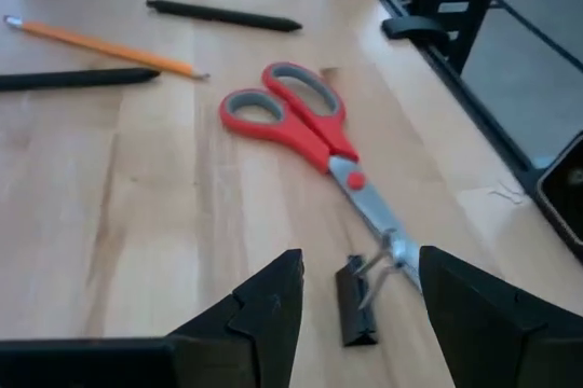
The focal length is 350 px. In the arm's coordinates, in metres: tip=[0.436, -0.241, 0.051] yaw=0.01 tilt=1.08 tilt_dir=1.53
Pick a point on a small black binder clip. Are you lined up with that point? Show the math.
Small black binder clip: at (357, 305)
Where the gripper would land if it went straight down: (340, 321)
Gap right in the image ≈ 0.007 m
Gap up in the image ≈ 0.005 m
Image right, in the arm's axes = (cos(yaw), sin(yaw)) = (cos(0.01), sin(0.01)) = (1.000, 0.010)
Image up, in the arm's axes = (-sin(yaw), cos(yaw)) = (-0.010, 1.000)
Move = gap right × image right + gap up × image up = 0.007 × (1.000, 0.010) + 0.005 × (-0.010, 1.000) = (0.007, 0.005) m
Target = tip + move = (0.436, -0.241) + (0.007, 0.005) = (0.443, -0.236) m
Distance to move = √(0.007² + 0.005²) = 0.009 m
Lined up (within 0.02 m)? 0.009 < 0.02, so yes
